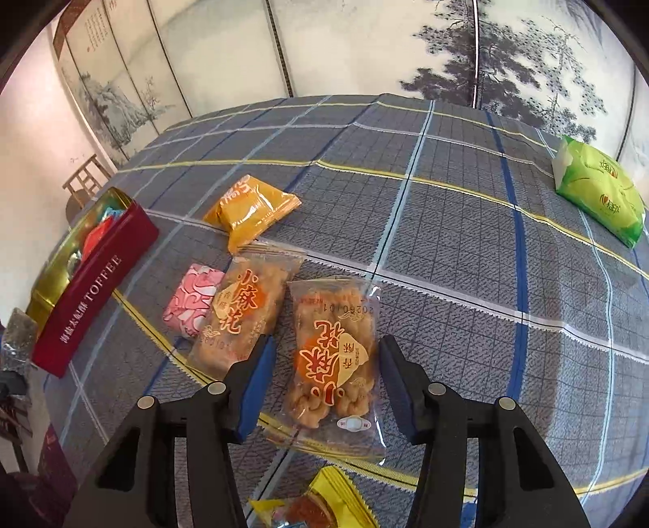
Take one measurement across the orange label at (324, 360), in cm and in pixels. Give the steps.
Physical span ≈ 2.9 cm
Edges: (309, 380), (347, 332)
Apparent span = √((347 - 309)² + (380 - 332)²) = 61 px
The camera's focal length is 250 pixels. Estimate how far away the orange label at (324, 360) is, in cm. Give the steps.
Distance = focal length · physical span / apparent span = 250 · 2.9 / 61 = 11.9 cm
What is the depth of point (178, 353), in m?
0.148
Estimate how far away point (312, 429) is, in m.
0.111
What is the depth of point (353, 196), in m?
0.207
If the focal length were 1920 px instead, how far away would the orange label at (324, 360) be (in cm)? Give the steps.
Distance = focal length · physical span / apparent span = 1920 · 2.9 / 61 = 91.3 cm
